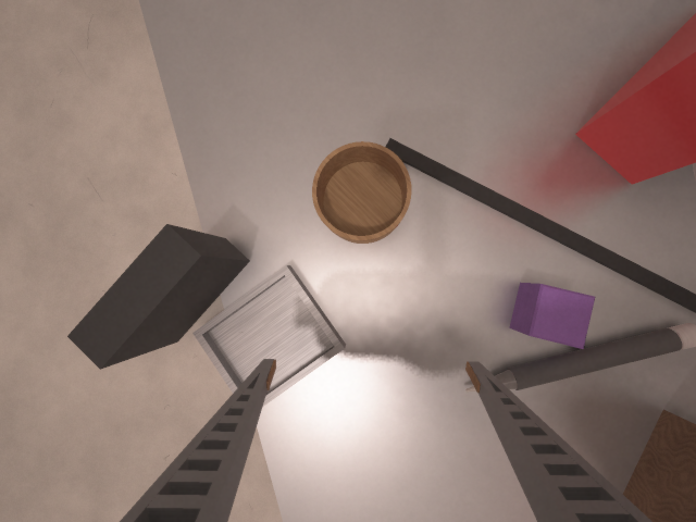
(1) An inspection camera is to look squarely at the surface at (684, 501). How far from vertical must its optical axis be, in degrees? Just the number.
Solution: 90
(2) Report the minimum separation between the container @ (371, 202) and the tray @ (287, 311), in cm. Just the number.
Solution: 3.4
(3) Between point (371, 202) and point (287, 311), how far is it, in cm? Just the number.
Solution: 8.5
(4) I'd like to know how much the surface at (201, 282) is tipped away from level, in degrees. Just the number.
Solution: 90
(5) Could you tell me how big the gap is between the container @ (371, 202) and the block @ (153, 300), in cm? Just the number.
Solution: 5.4
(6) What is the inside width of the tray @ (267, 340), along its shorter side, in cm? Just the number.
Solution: 5.2
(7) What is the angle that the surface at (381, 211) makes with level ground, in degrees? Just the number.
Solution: 0
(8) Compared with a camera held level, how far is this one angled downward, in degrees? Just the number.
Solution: 86
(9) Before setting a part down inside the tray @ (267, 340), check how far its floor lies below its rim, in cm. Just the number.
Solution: 0.8
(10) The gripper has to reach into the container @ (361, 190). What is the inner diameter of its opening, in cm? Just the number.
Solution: 5.0
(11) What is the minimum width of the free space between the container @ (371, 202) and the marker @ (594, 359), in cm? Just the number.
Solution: 10.2
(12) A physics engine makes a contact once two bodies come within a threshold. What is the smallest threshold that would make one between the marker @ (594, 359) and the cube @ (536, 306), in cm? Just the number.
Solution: 0.7
